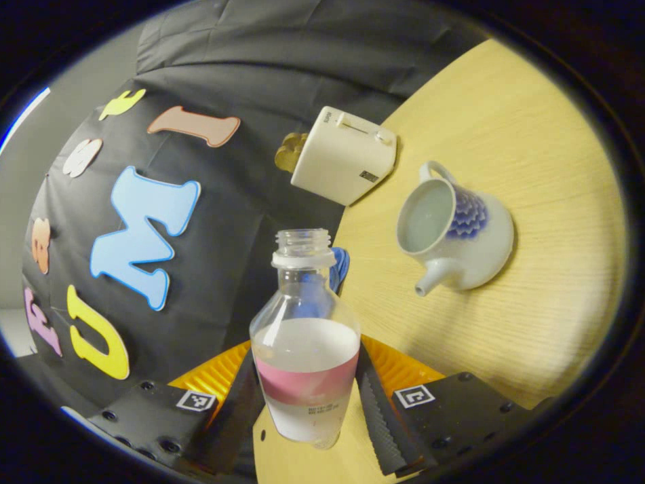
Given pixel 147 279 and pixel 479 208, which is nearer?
pixel 479 208

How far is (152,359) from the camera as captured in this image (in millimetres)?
414

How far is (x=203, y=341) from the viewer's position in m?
0.470

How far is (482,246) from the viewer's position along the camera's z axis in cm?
11.9

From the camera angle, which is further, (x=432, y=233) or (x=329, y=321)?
(x=432, y=233)

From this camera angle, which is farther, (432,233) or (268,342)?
(432,233)

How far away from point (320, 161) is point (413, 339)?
1.196 feet

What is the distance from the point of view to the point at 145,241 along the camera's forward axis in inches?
17.27

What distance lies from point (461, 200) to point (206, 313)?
0.587 m

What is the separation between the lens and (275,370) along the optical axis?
9.2 centimetres

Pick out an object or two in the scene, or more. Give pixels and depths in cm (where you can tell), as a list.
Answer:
- blue coaster (339, 265)
- white teapot (452, 231): 11.5 cm
- toaster (344, 157): 36.8 cm

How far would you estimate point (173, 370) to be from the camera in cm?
43.0

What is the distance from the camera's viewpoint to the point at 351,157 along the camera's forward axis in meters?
0.366

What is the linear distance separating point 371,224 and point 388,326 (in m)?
0.240

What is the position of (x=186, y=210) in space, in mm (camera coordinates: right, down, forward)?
(-352, -97, 479)

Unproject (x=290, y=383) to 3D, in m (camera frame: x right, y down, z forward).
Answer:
(-0.014, 0.085, 0.091)

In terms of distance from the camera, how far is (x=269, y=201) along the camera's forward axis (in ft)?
1.797

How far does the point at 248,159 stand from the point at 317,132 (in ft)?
0.969
